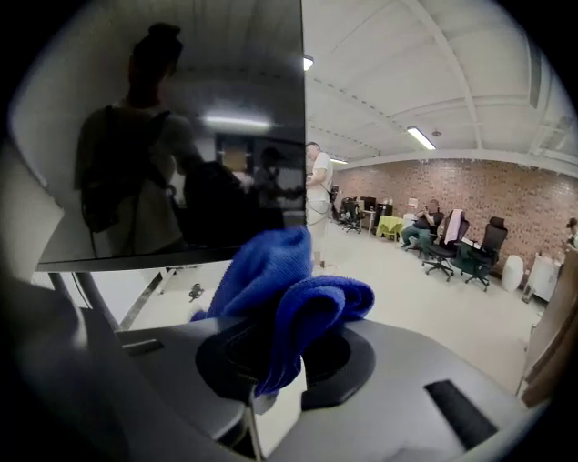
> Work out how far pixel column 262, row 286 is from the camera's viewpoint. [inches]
About 3.4 inches
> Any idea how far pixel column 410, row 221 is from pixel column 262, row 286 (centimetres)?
About 397.9 centimetres
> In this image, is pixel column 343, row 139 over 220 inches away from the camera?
Nope
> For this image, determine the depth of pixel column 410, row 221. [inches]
About 106.3 inches
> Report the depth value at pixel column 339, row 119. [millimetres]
About 2506 millimetres
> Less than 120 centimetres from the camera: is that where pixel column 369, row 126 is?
Nope
